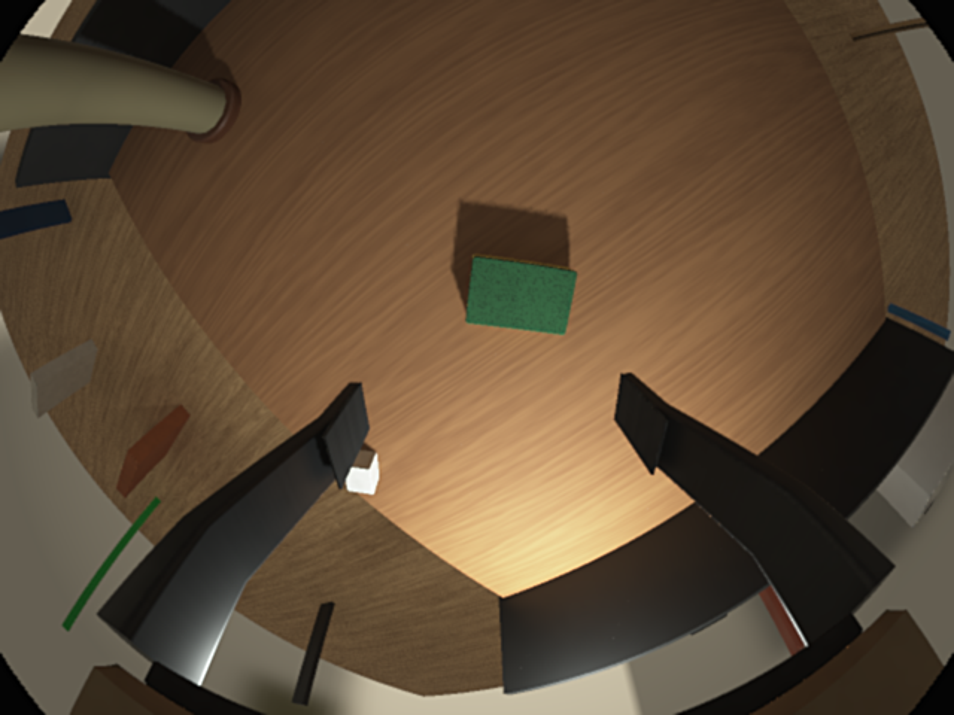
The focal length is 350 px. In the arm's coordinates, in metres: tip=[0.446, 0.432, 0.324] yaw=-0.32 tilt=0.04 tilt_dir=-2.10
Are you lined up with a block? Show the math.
Block: at (364, 472)
Spot straight below the gripper: (482, 290)
Gap right in the image ≈ -0.163 m
Gap up in the image ≈ -0.233 m
Image right, in the arm's axes = (cos(yaw), sin(yaw)) = (cos(-0.32), sin(-0.32)) = (0.949, -0.315)
Image up, in the arm's axes = (-sin(yaw), cos(yaw)) = (0.315, 0.949)
Move = gap right × image right + gap up × image up = -0.163 × (0.949, -0.315) + (-0.233) × (0.315, 0.949) = (-0.228, -0.170) m
New position = tip + move = (0.446, 0.432) + (-0.228, -0.170) = (0.218, 0.262) m
Length of the move = √((-0.228)² + (-0.170)²) = 0.284 m
Lined up (within 0.02 m)? 0.284 ≥ 0.02, so no
